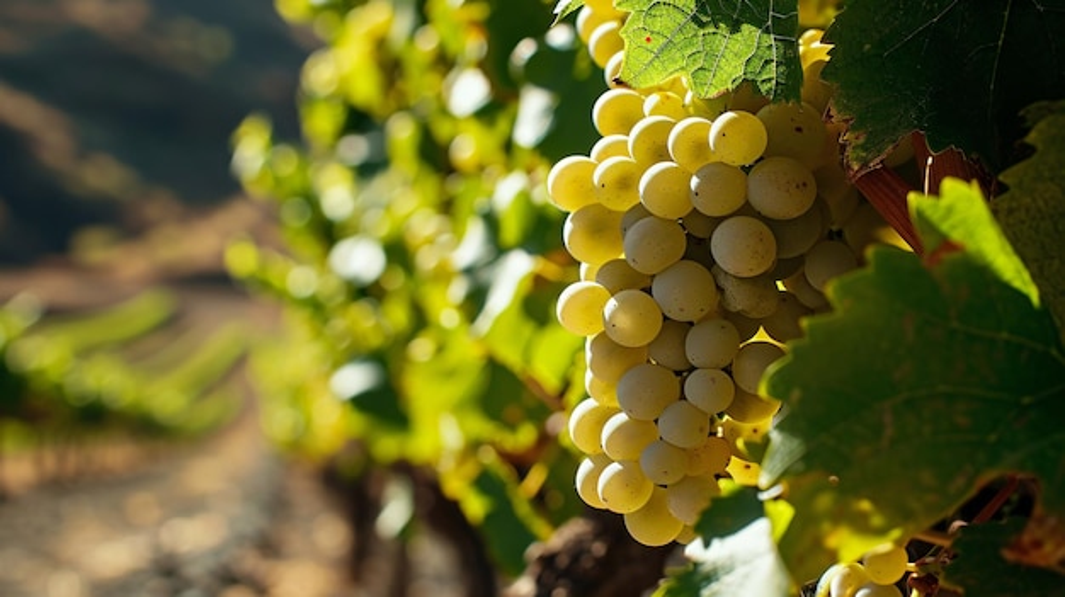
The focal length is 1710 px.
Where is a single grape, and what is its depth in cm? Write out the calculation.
Pixel: (684, 291)
Edges: (654, 279), (717, 303)
Apparent size = sqrt((717 - 654)^2 + (303 - 279)^2) = 67 px
Physical size ≈ 1.6 cm
Depth = focal length * physical size / apparent size = 1710 * 1.6 / 67 = 40.8 cm
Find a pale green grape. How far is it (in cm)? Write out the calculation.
Pixel: (781, 187)
Edges: (747, 182), (815, 193)
Apparent size = sqrt((815 - 747)^2 + (193 - 182)^2) = 69 px
Physical size ≈ 1.6 cm
Depth = focal length * physical size / apparent size = 1710 * 1.6 / 69 = 39.7 cm
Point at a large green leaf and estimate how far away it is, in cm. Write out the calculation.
Pixel: (912, 400)
Edges: (783, 553), (1014, 288)
Apparent size = sqrt((1014 - 783)^2 + (553 - 288)^2) = 352 px
Physical size ≈ 7.0 cm
Depth = focal length * physical size / apparent size = 1710 * 7.0 / 352 = 34.0 cm
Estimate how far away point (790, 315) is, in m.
0.417
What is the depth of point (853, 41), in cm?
40.4
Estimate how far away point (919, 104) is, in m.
0.403
